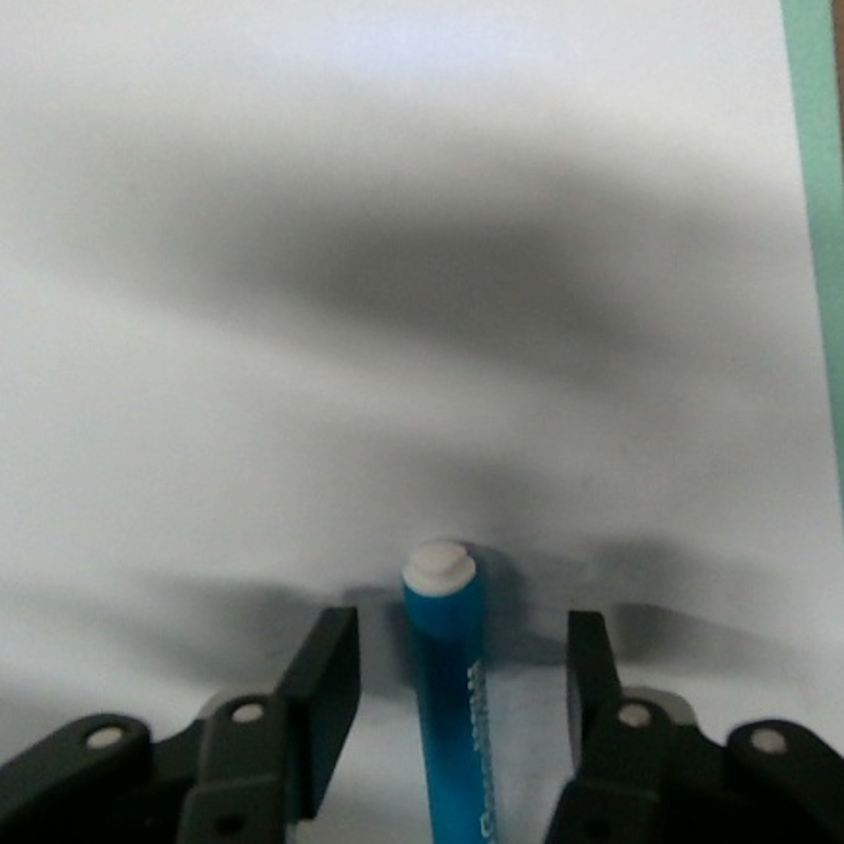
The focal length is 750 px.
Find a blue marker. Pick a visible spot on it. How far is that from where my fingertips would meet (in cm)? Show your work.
Where the fingertips would meet: pixel (467, 655), depth ≈ 16.4 cm
Blue marker: pixel (445, 602), depth ≈ 14.9 cm
Ahead = object depth − fingertip depth = 14.9 − 16.4 = -1.5 cm
Right of the fingertips ≈ -0.3 cm
Down from the fingertips ≈ -1.6 cm
Straight-line distance = √(ahead² + right² + down²) = √((-1.5)² + (-0.3)² + (-1.6)²) = 2.2 cm
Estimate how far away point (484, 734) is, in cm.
16.3
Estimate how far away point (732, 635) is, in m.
0.169
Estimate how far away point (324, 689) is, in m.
0.132
